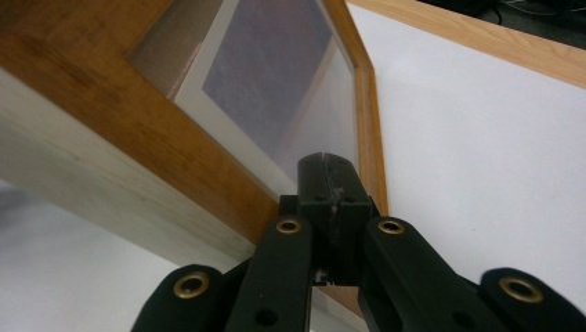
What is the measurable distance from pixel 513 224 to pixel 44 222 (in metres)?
0.350

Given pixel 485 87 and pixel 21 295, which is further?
pixel 485 87

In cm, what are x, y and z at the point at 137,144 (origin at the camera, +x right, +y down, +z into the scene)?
(-3.2, -0.4, 6.2)

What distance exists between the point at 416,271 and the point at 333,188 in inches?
1.41

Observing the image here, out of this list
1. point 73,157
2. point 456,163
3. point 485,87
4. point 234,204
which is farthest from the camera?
point 485,87

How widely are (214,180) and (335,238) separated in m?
0.036

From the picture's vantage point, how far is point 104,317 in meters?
0.189

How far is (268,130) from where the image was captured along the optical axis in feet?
0.381

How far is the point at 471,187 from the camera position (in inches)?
8.46

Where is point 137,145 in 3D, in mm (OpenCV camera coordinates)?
(-32, -4, 62)

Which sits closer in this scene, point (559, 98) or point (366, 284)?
point (366, 284)

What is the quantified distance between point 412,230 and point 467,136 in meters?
0.214

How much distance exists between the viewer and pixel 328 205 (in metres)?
0.080

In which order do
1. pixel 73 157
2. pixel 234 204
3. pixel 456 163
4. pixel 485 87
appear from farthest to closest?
pixel 485 87 → pixel 456 163 → pixel 234 204 → pixel 73 157

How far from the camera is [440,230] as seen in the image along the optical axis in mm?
198

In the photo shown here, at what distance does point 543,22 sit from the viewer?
1.405 metres

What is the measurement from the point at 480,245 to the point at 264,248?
0.582 ft

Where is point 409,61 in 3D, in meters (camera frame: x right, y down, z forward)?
(0.125, -0.111, 0.319)

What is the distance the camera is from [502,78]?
0.928ft

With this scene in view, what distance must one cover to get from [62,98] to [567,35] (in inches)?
73.82

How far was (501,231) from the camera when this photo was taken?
19.1 centimetres

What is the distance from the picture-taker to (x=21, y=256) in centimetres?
22.6
